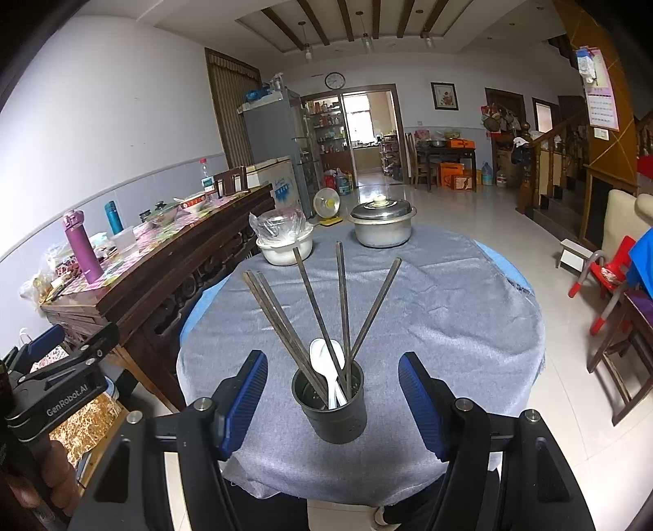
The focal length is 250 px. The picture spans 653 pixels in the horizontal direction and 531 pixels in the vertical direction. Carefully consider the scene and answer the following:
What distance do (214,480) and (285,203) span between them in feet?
8.357

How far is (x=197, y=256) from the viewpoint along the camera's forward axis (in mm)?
662

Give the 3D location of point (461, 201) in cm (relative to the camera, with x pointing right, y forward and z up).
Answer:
(183.9, 304.0, 120.8)

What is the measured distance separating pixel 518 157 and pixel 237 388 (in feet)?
11.341

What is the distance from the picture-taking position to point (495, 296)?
46.3 centimetres

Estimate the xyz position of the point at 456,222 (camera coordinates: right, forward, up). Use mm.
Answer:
(1361, 2408, 704)

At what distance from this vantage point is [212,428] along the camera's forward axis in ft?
0.219

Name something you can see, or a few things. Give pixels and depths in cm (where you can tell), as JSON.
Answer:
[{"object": "plastic bag", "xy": [281, 226], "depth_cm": 69.5}, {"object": "red chair", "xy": [603, 281]}, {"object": "lidded metal pot", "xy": [381, 228], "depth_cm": 70.1}, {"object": "dark cylindrical utensil holder", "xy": [338, 425], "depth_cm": 25.3}, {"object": "white spoon", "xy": [326, 363], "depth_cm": 28.1}, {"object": "purple bottle", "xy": [82, 249]}]

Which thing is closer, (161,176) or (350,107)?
(161,176)

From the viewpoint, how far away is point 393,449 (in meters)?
0.265

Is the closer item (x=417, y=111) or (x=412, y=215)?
(x=412, y=215)

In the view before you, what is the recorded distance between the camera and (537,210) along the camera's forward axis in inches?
83.89

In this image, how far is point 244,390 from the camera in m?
0.086

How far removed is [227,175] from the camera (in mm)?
1513

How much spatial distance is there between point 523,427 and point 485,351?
35.9cm

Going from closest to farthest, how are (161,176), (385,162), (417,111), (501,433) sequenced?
(501,433) → (161,176) → (417,111) → (385,162)

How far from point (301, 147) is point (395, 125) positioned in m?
2.396

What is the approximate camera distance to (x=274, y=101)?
2.418 metres
